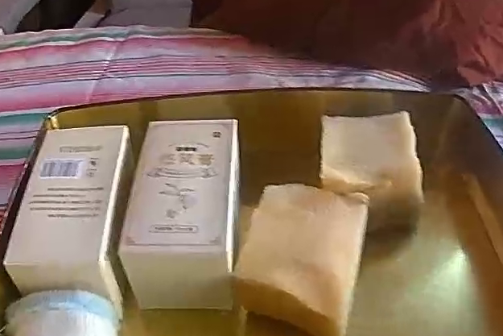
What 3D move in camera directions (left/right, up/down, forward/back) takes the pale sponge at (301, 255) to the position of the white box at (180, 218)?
Left by 5.7 cm, up by 1.7 cm, back by 0.4 cm.

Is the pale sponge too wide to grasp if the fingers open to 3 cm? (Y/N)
Y.

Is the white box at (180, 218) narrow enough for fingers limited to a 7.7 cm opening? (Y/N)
Y.

